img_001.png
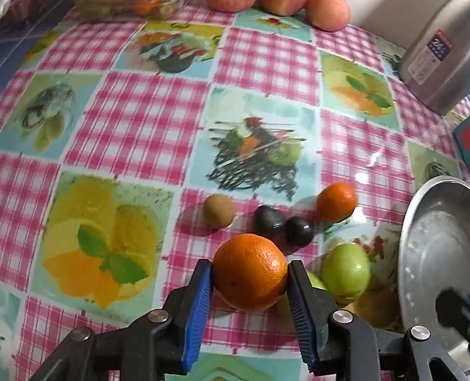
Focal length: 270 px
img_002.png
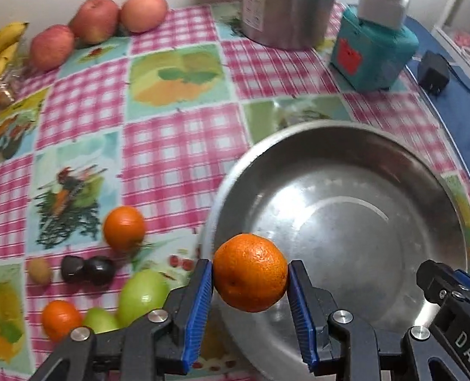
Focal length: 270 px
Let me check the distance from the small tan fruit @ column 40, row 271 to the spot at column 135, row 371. 7.8 inches
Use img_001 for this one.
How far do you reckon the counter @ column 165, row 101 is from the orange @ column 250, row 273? 8.3 inches
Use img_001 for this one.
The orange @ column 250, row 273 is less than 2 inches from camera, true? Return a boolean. false
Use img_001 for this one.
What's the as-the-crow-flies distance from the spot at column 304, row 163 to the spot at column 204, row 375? 8.2 inches
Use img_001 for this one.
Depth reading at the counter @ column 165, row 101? 10.1 inches
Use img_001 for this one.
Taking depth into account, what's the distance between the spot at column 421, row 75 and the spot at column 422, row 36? 2.7 inches
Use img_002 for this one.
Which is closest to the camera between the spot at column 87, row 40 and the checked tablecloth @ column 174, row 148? the checked tablecloth @ column 174, row 148
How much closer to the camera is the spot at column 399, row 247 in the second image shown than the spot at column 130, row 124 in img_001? 1.4 inches
